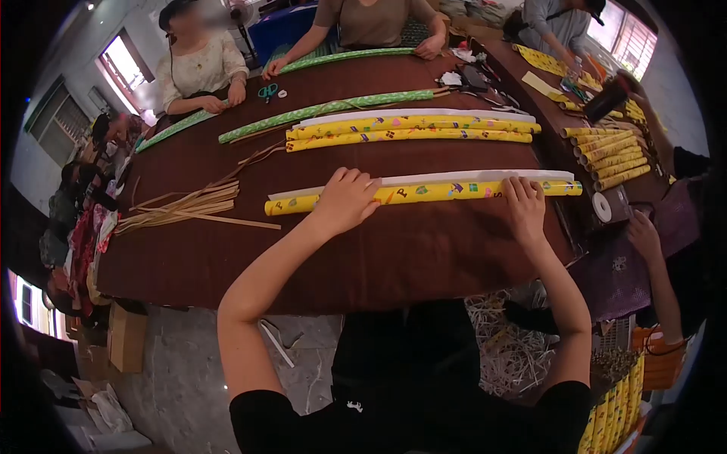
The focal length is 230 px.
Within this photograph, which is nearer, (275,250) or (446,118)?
(275,250)

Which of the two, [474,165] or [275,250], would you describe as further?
[474,165]

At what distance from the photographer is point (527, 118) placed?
502 mm

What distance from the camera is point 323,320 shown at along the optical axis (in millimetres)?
1118

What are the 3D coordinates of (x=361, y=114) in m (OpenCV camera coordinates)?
(-0.003, -0.285, 0.539)

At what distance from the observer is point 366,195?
381 mm

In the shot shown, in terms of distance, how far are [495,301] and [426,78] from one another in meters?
1.084

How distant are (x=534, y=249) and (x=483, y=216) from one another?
0.513 feet

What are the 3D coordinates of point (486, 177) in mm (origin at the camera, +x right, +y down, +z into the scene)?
(236, -97, 392)

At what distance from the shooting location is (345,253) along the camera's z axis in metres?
0.466

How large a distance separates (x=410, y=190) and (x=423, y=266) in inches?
6.00

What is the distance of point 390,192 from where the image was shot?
1.413 ft

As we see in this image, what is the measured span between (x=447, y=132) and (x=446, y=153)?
6.3 cm

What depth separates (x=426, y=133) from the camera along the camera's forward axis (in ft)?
1.771

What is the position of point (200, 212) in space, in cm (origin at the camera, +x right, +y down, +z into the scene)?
(-45.7, -4.2, 53.9)

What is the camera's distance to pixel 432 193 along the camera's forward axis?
0.404 m

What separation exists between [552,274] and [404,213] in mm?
324

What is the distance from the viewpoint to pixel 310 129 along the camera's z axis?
0.539 metres

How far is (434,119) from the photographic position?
0.525 m

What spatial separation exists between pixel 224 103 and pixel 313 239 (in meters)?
0.764
